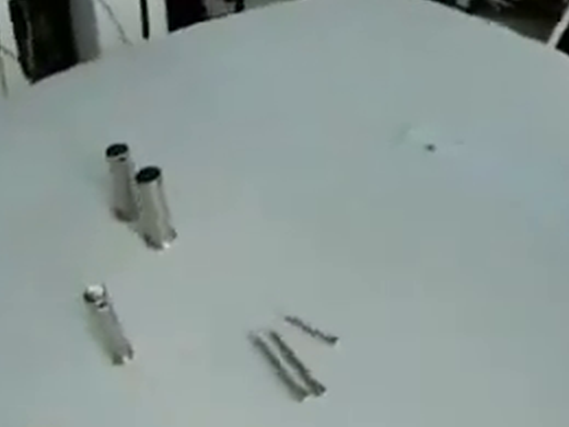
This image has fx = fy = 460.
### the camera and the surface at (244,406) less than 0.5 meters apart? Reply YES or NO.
YES

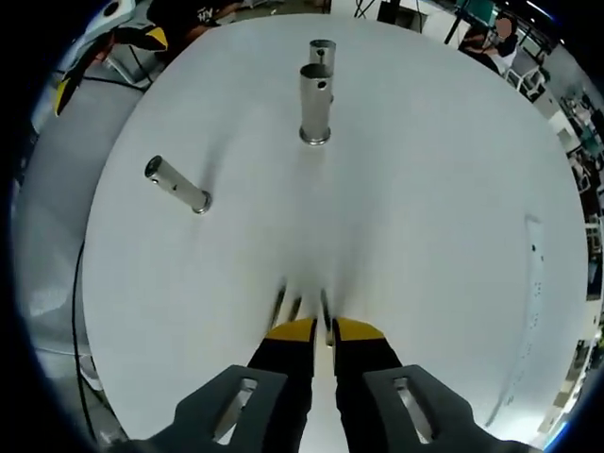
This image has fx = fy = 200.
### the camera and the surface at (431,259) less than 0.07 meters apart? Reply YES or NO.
NO

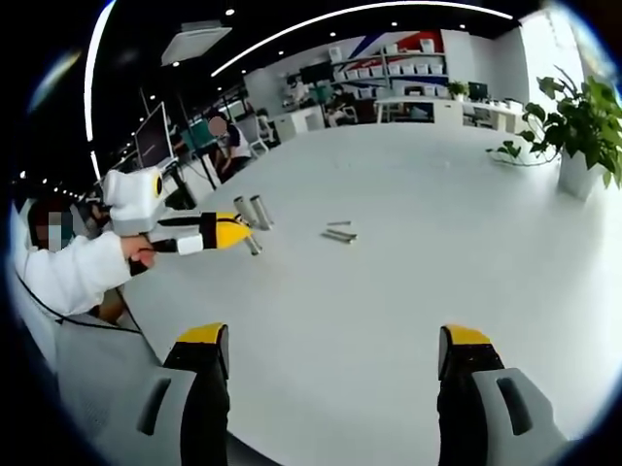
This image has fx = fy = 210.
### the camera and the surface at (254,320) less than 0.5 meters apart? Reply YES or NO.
YES

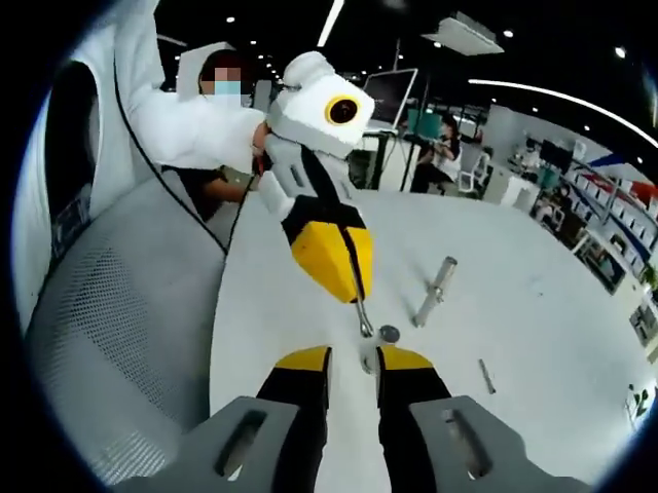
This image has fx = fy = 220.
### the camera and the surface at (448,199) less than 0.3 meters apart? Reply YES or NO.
NO

